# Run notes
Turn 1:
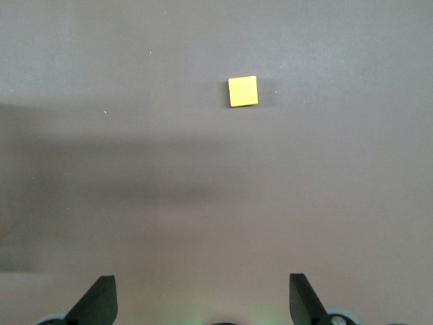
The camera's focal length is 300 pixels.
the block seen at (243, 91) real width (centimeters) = 5.5
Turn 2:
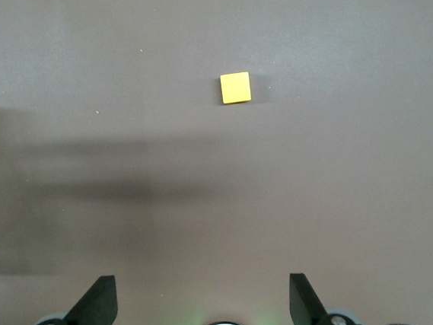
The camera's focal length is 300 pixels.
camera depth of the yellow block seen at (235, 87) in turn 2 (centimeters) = 52.5
